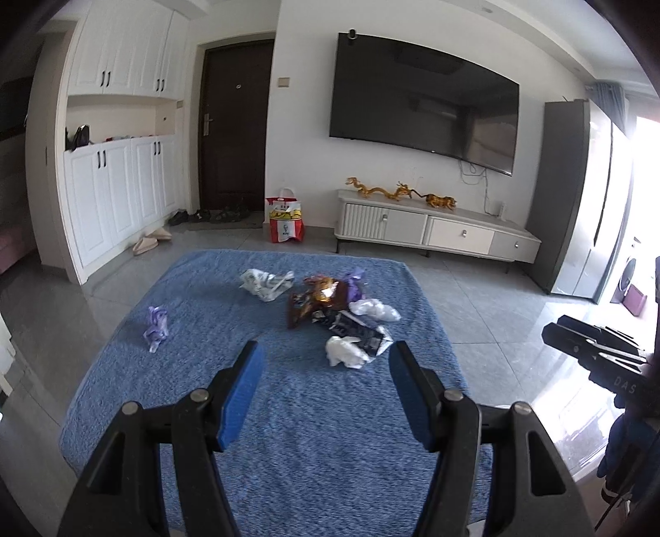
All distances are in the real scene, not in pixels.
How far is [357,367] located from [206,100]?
9.651 ft

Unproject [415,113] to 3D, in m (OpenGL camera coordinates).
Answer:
(0.642, 1.187, -1.462)

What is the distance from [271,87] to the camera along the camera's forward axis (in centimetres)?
149.2

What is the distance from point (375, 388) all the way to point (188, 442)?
11.72 inches

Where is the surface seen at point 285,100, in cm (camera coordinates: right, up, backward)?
(-30.6, 132.4, -153.5)

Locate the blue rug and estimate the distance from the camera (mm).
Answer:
[206,372], 306 mm

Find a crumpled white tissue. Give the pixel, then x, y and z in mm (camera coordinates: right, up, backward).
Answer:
(345, 351), at (25, -99, -332)

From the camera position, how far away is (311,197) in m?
1.89

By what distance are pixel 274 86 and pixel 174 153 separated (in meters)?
1.31

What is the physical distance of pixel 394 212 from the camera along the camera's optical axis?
5.328ft

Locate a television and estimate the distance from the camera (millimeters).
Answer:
[425,103], 1415 millimeters

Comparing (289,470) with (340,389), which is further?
(340,389)

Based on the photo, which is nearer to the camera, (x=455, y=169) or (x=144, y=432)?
(x=144, y=432)

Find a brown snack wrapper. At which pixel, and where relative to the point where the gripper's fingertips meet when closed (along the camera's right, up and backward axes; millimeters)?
(314,298), offset (-20, 2, -287)

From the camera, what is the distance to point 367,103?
145.5 cm

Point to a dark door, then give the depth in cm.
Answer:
[235, 124], 214.0 cm

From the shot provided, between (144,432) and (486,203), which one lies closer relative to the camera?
(144,432)

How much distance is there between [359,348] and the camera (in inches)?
14.40

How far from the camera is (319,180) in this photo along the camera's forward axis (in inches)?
71.44

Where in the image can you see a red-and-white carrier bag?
[285, 221]

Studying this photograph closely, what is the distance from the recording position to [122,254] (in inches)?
61.49

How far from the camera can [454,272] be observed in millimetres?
1704

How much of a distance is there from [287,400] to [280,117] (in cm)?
191.3
